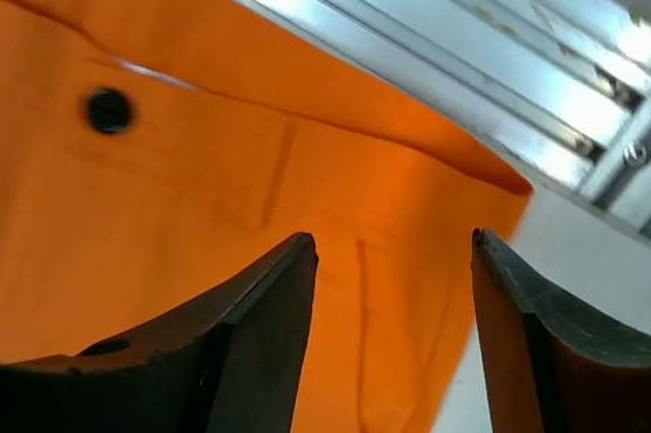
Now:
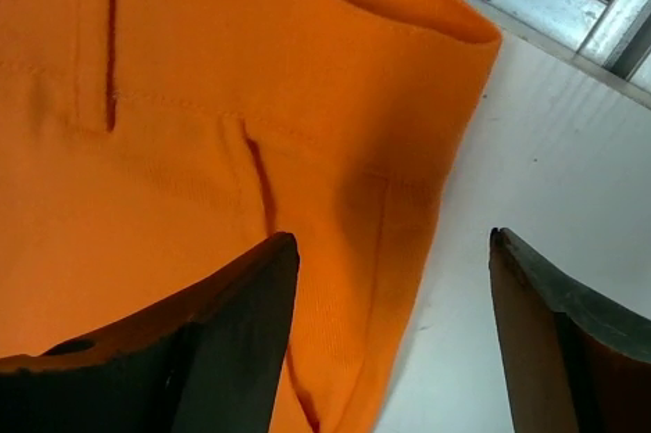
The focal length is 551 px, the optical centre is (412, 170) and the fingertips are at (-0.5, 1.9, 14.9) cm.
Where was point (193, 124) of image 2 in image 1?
[321, 227]
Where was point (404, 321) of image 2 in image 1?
[449, 378]
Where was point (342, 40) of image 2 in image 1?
[430, 178]
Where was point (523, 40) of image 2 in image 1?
[543, 186]
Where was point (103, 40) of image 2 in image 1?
[271, 172]
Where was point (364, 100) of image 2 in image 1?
[442, 216]
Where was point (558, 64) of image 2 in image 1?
[563, 201]
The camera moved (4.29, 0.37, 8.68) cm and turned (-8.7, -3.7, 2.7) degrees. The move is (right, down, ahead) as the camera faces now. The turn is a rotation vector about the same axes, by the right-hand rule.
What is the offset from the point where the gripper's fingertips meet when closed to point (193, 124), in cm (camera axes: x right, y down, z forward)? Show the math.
In image 1: (321, 227)
Lens distortion: small
Corrected for the turn = (321, 227) rotated by (8.7, 3.7, -2.7) degrees = (358, 146)
Parallax in x = 358 - 193 = 165 px
Pixels from centre = 358 - 412 = -54 px
Depth = (focal length * move right - pixels from centre * move ahead) / parallax = (551 * 4.29 - (-54) * 8.68) / 165 = (2363.79 - (-468.72)) / 165 = 2832.51 / 165 = 17.2 cm
Right of the camera = (x - centre x) * depth / focal length = (193 - 412) * 17.2 / 551 = -6.8 cm
Down from the camera = (y - centre y) * depth / focal length = (124 - 170) * 17.2 / 551 = -1.4 cm
From the fingertips = (right, down, depth) - fingertips = (-6.8, -1.4, 17.2) - (-0.5, 1.9, 14.9) = (-6.3, -3.3, 2.3) cm
If I closed now, would that point be between the fingertips? no
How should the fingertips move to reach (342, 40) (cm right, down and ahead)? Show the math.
In image 1: (430, 178)
Lens distortion: small
Corrected for the turn = (430, 178) rotated by (8.7, 3.7, -2.7) degrees = (465, 92)
Parallax in x = 465 - 342 = 123 px
Pixels from centre = 465 - 412 = 53 px
Depth = (focal length * move right - pixels from centre * move ahead) / parallax = (551 * 4.29 - 53 * 8.68) / 123 = (2363.79 - 460.04) / 123 = 1903.75 / 123 = 15.5 cm
Right of the camera = (x - centre x) * depth / focal length = (342 - 412) * 15.5 / 551 = -2.0 cm
Down from the camera = (y - centre y) * depth / focal length = (40 - 170) * 15.5 / 551 = -3.7 cm
From the fingertips = (right, down, depth) - fingertips = (-2.0, -3.7, 15.5) - (-0.5, 1.9, 14.9) = (-1.5, -5.6, 0.6) cm
If I closed now, would that point be between the fingertips? no
